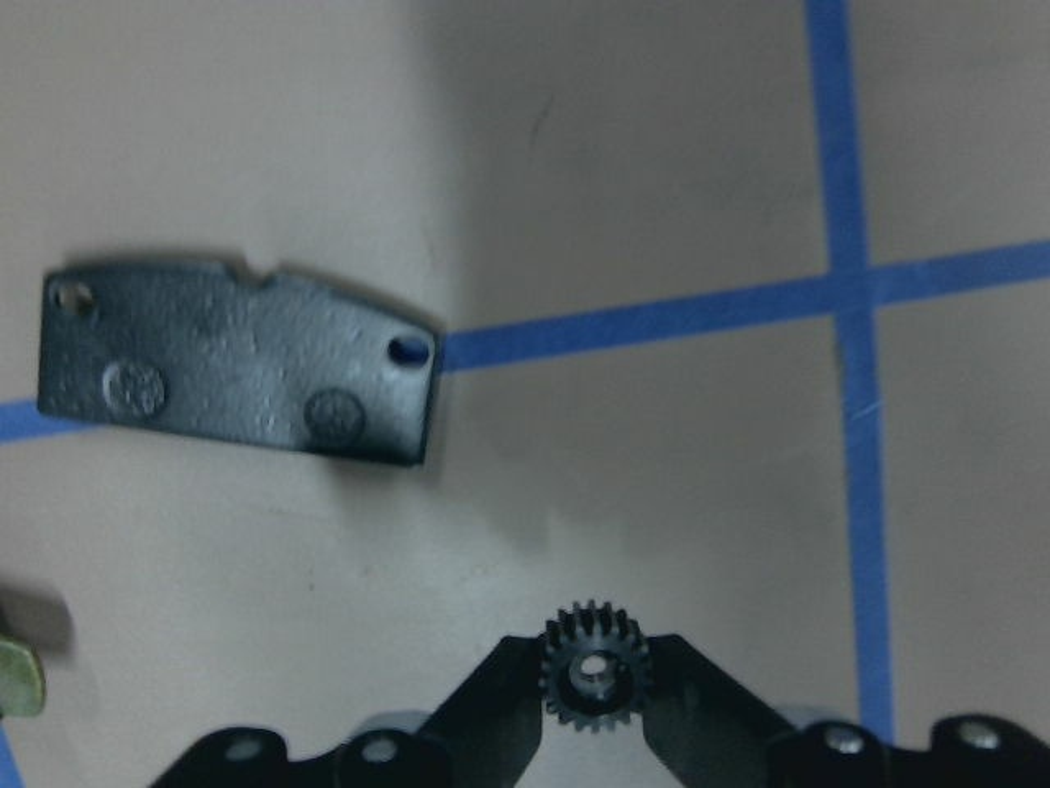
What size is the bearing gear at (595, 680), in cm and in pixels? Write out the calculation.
Real size ≈ 2.3 cm
Opposite edges: (592, 729), (602, 605)
Size in the image = sqrt((602 - 592)^2 + (729 - 605)^2) = 124 px
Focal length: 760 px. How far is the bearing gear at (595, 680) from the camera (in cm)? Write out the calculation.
Distance = focal length * real size / size in the image = 760 * 2.3 / 124 = 14.1 cm
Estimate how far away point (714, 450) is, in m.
0.194
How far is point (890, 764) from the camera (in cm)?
10.3
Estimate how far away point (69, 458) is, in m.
0.185
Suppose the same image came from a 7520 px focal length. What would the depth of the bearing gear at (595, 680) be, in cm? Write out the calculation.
Distance = focal length * real size / size in the image = 7520 * 2.3 / 124 = 139.5 cm
